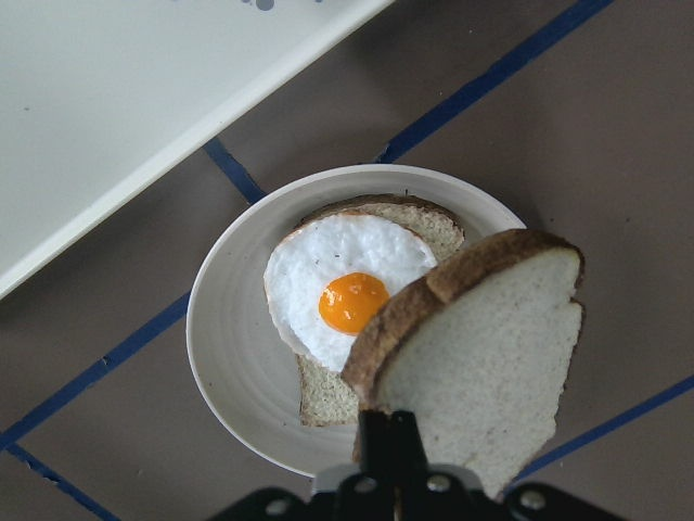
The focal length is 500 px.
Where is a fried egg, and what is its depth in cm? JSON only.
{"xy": [349, 294], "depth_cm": 25.0}
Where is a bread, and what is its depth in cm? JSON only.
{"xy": [488, 358], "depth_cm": 17.7}
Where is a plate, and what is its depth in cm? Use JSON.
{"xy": [221, 346], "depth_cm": 28.0}
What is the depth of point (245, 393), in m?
0.295
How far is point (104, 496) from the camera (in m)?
0.345
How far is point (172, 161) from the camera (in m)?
0.242
